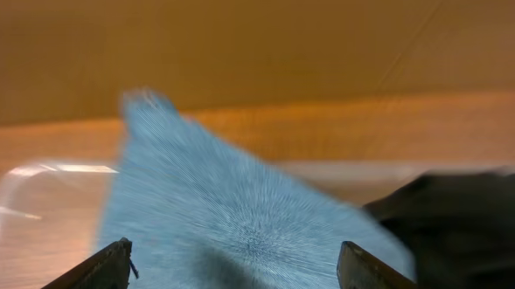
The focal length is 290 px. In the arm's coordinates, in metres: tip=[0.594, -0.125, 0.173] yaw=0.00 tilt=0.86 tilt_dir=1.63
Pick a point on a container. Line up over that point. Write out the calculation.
Container: pixel (36, 232)
Going straight down, the gripper lands at: (248, 269)
Error right in the picture ≈ -0.216 m
Error up in the picture ≈ 0.033 m
Picture right, in the arm's axes = (cos(yaw), sin(yaw)) = (cos(0.00), sin(0.00)) = (1.000, 0.000)
Picture up, in the arm's axes = (-sin(yaw), cos(yaw)) = (0.000, 1.000)
Move = error right × picture right + error up × picture up = -0.216 × (1.000, 0.000) + 0.033 × (0.000, 1.000) = (-0.216, 0.033) m
Goal = tip + move = (0.594, -0.125) + (-0.216, 0.033) = (0.378, -0.092) m
Length of the move = √((-0.216)² + 0.033²) = 0.219 m
Lined up before moving (within 0.02 m)? 0.219 ≥ 0.02, so no
